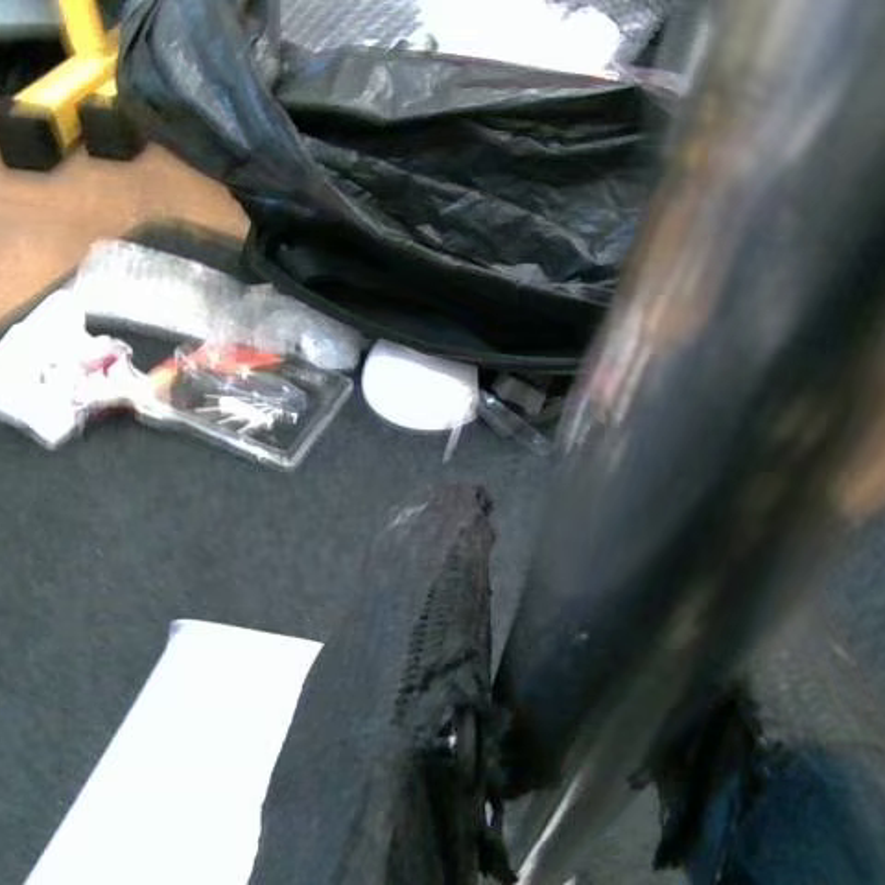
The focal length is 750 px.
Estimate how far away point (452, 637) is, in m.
0.07
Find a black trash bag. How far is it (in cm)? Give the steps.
Position in the image: (445, 201)
Opposite edges: (339, 318), (401, 49)
Span in the image = sqrt((401 - 339)**2 + (318 - 49)**2) = 276 px
Actual span ~ 17.8 cm
Distance = focal length * actual span / span in the image = 750 * 17.8 / 276 = 48.4 cm
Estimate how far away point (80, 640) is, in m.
0.43
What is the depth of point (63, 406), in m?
0.52
